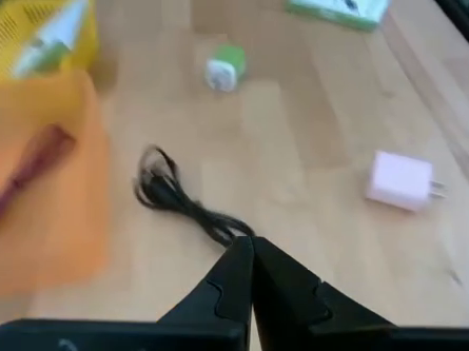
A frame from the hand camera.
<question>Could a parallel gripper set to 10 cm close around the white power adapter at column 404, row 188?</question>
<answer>yes</answer>
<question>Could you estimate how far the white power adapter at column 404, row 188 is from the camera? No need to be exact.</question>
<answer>27 cm</answer>
